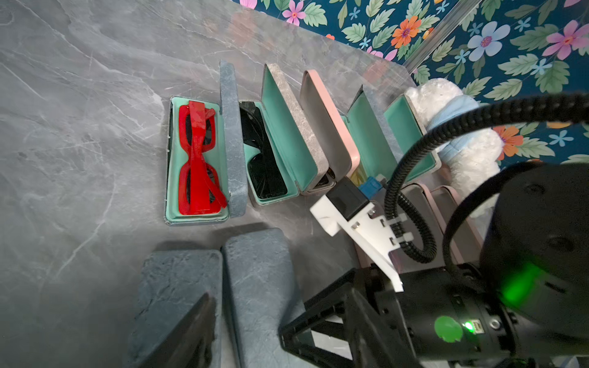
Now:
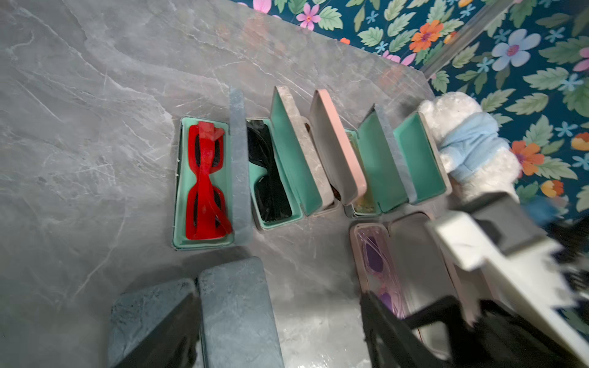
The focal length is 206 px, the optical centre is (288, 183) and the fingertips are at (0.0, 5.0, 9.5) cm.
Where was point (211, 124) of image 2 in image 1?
[202, 104]
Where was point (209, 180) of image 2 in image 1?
[202, 158]
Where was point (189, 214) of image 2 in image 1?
[181, 189]
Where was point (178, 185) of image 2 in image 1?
[169, 161]
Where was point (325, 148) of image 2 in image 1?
[317, 128]
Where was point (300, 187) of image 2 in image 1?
[294, 163]
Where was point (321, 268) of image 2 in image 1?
[318, 244]
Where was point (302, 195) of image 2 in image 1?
[297, 172]
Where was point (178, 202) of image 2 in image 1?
[170, 178]
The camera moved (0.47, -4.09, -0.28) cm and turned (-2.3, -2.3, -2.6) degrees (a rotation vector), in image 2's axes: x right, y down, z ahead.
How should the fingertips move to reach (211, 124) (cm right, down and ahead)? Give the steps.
Same point in image 1: (202, 104)
Lens distortion: small
With the camera's turn undone = (202, 104) rotated by (2.3, 2.3, 2.6) degrees = (214, 92)
Shift in y = 92 - 124 = -32 px
Pixels from centre = 92 - 183 = -91 px
Depth = (focal length · move down - pixels from centre · move ahead) / shift = (206 · (-4.09) - (-91) · (-0.28)) / (-32) = (-842.54 - 25.48) / (-32) = -868.02 / (-32) = 27.1 cm
Right of the camera ≈ -10.1 cm
Down from the camera ≈ -7.3 cm
From the fingertips = (right, down, depth) - fingertips = (-10.1, -7.3, 27.1) - (0.0, 5.0, 9.5) = (-10.1, -12.3, 17.6) cm
Between the fingers? no
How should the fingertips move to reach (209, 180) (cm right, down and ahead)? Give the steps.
Same point in image 1: (202, 158)
Lens distortion: small
With the camera's turn undone = (202, 158) rotated by (2.3, 2.3, 2.6) degrees = (212, 146)
Shift in y = 146 - 180 = -34 px
Pixels from centre = 146 - 183 = -37 px
Depth = (focal length · move down - pixels from centre · move ahead) / shift = (206 · (-4.09) - (-37) · (-0.28)) / (-34) = (-842.54 - 10.36) / (-34) = -852.9 / (-34) = 25.1 cm
Right of the camera = (x - centre x) · depth / focal length = (209 - 288) · 25.1 / 206 = -9.6 cm
Down from the camera = (y - centre y) · depth / focal length = (180 - 183) · 25.1 / 206 = -0.4 cm
From the fingertips = (right, down, depth) - fingertips = (-9.6, -0.4, 25.1) - (0.0, 5.0, 9.5) = (-9.6, -5.4, 15.6) cm
Between the fingers? no
